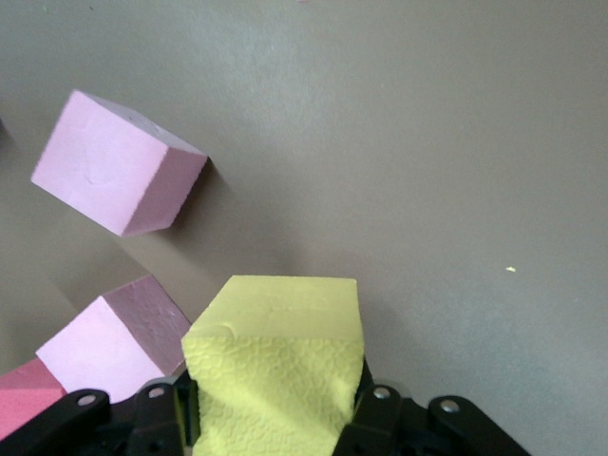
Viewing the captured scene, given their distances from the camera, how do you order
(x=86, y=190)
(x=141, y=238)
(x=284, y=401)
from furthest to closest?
(x=141, y=238)
(x=86, y=190)
(x=284, y=401)

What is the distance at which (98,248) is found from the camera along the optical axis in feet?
0.900

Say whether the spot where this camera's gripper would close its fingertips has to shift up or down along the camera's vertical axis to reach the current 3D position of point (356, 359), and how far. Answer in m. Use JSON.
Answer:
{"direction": "up", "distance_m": 0.022}

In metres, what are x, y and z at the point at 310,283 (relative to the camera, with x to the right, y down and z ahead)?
(0.001, 0.023, 0.165)

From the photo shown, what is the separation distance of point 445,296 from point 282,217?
0.413 ft

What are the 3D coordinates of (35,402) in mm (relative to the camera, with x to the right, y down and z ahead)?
(-170, 107, 229)

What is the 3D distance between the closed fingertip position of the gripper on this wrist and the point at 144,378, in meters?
0.105

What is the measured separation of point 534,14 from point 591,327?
0.208 metres

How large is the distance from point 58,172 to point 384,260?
208 mm

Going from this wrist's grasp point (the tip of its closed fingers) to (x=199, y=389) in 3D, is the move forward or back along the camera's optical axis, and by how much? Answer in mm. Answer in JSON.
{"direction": "back", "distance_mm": 37}

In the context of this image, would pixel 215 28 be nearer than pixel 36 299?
Yes

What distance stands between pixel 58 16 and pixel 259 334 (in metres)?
0.279

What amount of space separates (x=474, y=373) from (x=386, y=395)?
0.181m

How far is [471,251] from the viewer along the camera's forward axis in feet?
0.819

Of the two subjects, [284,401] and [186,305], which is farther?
[186,305]

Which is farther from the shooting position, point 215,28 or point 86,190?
point 215,28

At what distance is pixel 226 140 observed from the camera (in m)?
0.255

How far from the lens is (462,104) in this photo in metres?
0.239

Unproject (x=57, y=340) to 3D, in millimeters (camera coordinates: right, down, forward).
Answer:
(-152, 66, 222)

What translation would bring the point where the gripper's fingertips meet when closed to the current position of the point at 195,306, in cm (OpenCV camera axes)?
(-7.3, -0.7, 10.9)

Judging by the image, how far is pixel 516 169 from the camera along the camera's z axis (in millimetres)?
241

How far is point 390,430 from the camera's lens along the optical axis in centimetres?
9.1

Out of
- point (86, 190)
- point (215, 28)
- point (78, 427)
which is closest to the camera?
point (78, 427)

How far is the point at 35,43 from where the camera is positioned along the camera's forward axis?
25.9cm

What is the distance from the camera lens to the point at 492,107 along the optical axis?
0.778ft

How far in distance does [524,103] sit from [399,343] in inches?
7.12

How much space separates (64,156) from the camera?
20.6cm
